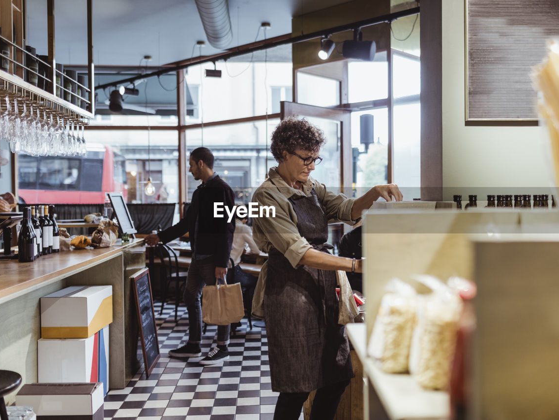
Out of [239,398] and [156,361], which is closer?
[239,398]

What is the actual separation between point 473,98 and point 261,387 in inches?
99.6

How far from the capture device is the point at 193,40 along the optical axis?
725 centimetres

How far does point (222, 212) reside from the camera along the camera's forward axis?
12.7 feet

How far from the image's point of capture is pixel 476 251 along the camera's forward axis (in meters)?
0.71

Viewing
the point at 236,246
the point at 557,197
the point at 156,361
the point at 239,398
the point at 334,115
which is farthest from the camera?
the point at 334,115

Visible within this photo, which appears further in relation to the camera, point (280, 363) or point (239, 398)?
point (239, 398)

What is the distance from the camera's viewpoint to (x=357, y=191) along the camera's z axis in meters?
6.59

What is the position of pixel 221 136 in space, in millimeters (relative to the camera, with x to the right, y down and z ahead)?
(-1012, -1301, 8197)

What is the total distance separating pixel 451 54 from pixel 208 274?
8.70 feet

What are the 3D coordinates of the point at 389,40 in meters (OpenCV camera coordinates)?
(1.46, -2.26, 6.14)

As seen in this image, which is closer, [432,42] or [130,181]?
[432,42]

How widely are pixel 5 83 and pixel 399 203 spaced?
2.47 m

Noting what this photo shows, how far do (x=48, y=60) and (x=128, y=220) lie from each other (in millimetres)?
1466

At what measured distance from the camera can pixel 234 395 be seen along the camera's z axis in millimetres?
3355

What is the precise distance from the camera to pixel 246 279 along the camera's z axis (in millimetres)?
5071

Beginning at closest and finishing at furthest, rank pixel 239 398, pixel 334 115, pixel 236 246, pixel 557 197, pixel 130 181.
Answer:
1. pixel 557 197
2. pixel 239 398
3. pixel 236 246
4. pixel 334 115
5. pixel 130 181

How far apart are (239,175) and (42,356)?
5523mm

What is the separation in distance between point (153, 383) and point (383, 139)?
4379mm

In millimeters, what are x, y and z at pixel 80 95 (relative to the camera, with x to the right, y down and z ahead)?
(-1758, -1008, 4143)

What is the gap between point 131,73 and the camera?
8678mm

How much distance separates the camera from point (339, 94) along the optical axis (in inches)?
265

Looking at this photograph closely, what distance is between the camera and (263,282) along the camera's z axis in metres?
2.11
